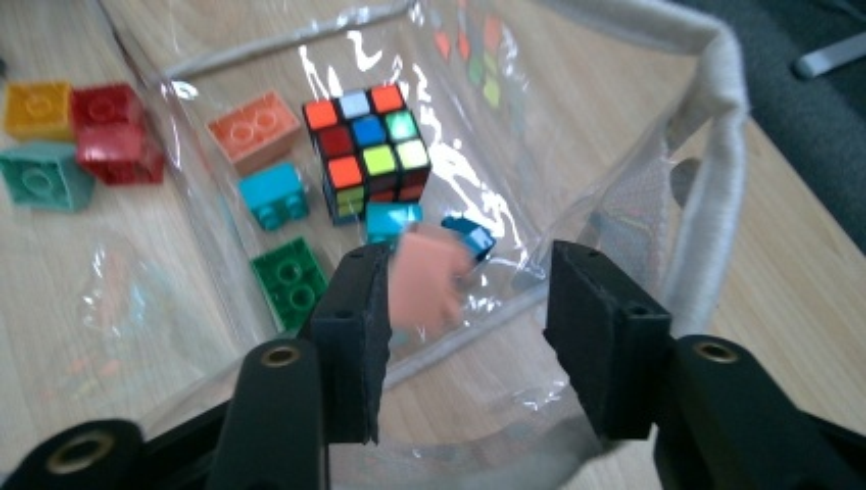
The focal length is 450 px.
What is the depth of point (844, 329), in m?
0.31
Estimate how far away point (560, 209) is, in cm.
30.6
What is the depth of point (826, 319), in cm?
31.1
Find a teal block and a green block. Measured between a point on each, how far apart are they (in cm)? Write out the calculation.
Teal block: at (50, 184), depth ≈ 24.4 cm
Green block: at (286, 270), depth ≈ 24.6 cm
Offset across the image ≈ 14.0 cm
Depth offset = 24.6 − 24.4 = 0.2 cm
Total distance = √(offset across the image² + depth offset²) = √(14.0² + 0.2²) = 14.0 cm
